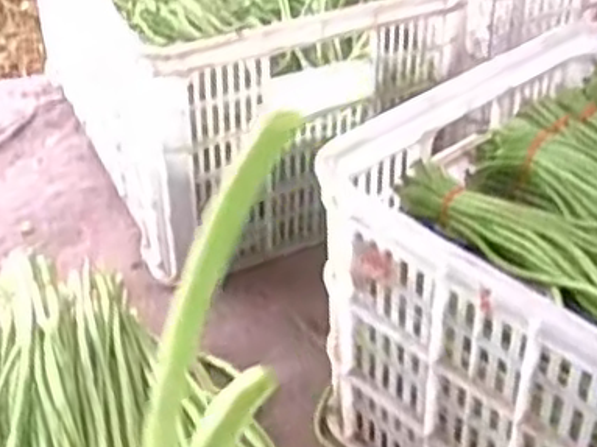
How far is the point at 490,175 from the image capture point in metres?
0.839

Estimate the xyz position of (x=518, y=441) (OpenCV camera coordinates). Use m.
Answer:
(0.171, 0.168, 0.716)

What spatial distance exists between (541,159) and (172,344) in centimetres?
62.0

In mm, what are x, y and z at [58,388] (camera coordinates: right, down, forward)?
(-201, 137, 784)

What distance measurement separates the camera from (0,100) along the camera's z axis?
1401mm

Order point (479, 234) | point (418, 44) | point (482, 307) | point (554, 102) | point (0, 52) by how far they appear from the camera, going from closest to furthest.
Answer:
1. point (482, 307)
2. point (479, 234)
3. point (554, 102)
4. point (418, 44)
5. point (0, 52)

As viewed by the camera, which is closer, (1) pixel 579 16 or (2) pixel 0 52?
(1) pixel 579 16

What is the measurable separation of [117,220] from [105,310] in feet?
1.121

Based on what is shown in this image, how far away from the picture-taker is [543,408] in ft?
2.240

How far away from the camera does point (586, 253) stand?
2.329 feet

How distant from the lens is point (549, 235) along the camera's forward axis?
28.67 inches

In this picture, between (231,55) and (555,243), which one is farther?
(231,55)

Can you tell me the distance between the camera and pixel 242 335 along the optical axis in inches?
40.13

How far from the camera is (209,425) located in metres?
0.258

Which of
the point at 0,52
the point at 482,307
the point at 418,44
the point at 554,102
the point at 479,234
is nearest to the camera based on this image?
the point at 482,307

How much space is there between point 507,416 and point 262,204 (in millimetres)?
457

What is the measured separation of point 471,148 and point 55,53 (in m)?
0.742

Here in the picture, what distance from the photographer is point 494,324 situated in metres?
0.677

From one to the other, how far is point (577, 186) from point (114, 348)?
0.441 metres

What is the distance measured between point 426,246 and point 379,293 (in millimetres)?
90

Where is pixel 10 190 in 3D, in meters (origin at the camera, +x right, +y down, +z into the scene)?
(-0.395, -0.046, 1.259)

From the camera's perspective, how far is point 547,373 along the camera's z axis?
2.177 ft

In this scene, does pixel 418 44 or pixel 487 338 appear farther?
pixel 418 44
